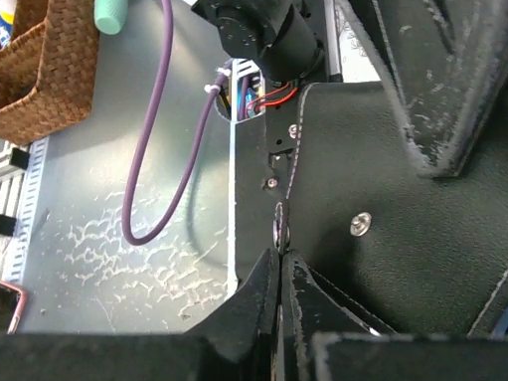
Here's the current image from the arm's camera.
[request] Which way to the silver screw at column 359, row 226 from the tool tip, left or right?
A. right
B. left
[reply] A
